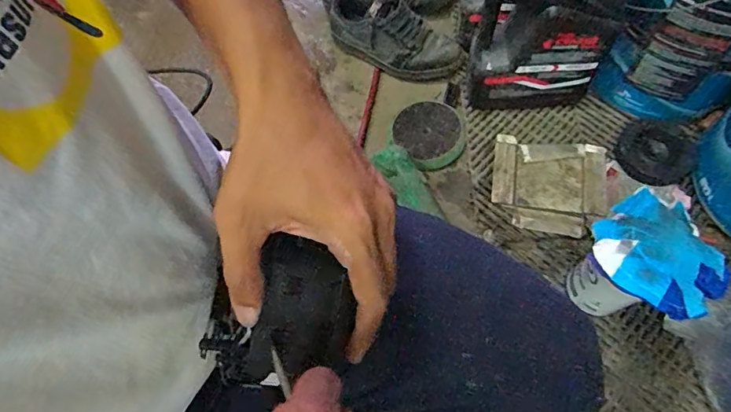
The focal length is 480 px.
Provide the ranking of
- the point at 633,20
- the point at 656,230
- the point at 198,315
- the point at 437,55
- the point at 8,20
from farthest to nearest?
the point at 437,55 → the point at 633,20 → the point at 656,230 → the point at 198,315 → the point at 8,20

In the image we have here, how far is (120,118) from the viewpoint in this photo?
0.821ft

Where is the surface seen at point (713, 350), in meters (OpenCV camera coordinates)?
(0.457, 0.189, 0.627)

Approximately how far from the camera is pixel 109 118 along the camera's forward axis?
0.242 metres

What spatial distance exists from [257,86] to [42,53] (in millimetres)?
102

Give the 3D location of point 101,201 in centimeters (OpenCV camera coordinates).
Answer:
(-14.1, -0.2, 25.5)

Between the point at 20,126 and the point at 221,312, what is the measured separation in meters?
0.204

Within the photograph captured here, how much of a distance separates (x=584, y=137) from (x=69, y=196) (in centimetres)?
81.6

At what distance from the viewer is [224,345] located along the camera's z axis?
0.312 metres

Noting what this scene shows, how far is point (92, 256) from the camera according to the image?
263 mm

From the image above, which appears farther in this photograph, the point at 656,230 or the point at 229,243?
the point at 656,230

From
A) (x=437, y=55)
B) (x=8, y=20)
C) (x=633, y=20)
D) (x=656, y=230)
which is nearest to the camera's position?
(x=8, y=20)

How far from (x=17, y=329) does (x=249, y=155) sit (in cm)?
14.0

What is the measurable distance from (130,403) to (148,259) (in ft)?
0.321

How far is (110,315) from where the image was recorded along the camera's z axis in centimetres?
27.8

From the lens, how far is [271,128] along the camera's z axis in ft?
0.868

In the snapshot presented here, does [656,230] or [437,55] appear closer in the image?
[656,230]

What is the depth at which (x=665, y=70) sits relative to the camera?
75.1 cm

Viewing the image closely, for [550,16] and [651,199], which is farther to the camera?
[550,16]

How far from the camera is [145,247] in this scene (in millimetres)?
295

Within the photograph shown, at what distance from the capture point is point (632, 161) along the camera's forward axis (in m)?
0.807

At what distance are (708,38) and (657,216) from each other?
0.998ft

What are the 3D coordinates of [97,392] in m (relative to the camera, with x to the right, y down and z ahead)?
(-0.160, 0.112, 0.286)
